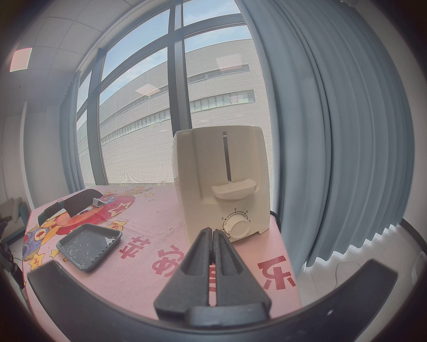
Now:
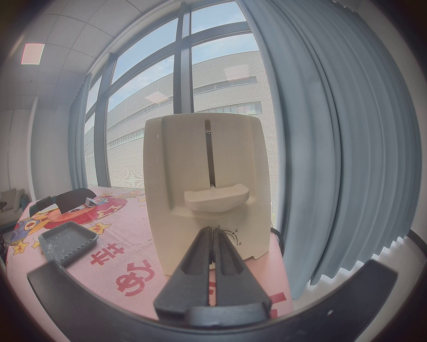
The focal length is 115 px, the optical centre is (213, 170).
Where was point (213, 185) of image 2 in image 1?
[230, 180]
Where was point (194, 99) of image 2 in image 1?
[186, 90]
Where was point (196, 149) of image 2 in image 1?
[217, 155]
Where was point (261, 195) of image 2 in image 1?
[263, 184]
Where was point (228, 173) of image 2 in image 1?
[240, 170]
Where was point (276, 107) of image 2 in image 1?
[269, 99]
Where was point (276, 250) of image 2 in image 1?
[275, 227]
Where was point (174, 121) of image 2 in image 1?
[200, 133]
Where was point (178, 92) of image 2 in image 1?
[171, 83]
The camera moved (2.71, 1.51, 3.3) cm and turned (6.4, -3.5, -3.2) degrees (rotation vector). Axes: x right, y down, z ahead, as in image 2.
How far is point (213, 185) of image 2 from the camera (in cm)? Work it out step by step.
Match in image 1: (230, 180)
Lens distortion: small
With the camera's turn undone = (230, 180) rotated by (-6.4, 3.5, 3.2) degrees = (237, 194)
Shift in x = 237 − 213 = 24 px
Pixels from centre = 237 − 213 = 24 px
Depth = (focal length × move right − pixels from centre × move ahead) / shift = (115 × 2.71 − 24 × 3.3) / 24 = (311.65 − 79.2) / 24 = 232.45 / 24 = 9.7 cm
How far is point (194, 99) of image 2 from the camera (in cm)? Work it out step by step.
Match in image 1: (186, 90)
Lens distortion: too large to triangulate
Estimated depth ≈ 76.5 cm
